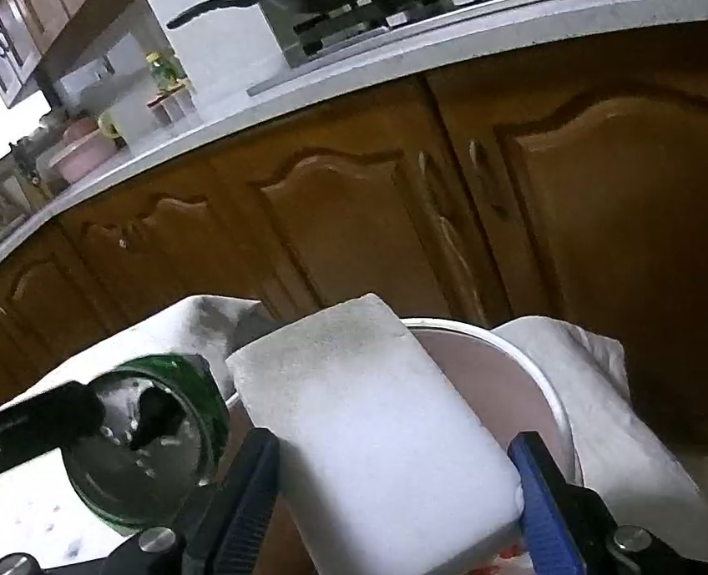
### How far off is the plain white foam block at pixel [380, 452] from whoever took this picture? Roughly is fine.
In camera coordinates, the plain white foam block at pixel [380, 452] has a depth of 4 inches.

### I need the actual distance from the spot at [563, 544] to the plain white foam block at pixel [380, 452], not the on-screen one. Roughly is fine.
The Euclidean distance from the spot at [563, 544] to the plain white foam block at pixel [380, 452] measures 2 inches.

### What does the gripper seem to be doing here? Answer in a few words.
Holding a white block

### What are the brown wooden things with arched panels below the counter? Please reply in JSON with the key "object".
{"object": "kitchen cabinet doors"}

### Checking: how far is the spot at [595, 111] from my camera right now? Roughly is fine.
The z-distance from the camera to the spot at [595, 111] is 19 inches.

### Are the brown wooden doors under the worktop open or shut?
The brown wooden doors are shut.

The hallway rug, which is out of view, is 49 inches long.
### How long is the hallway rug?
The hallway rug is 49 inches long.

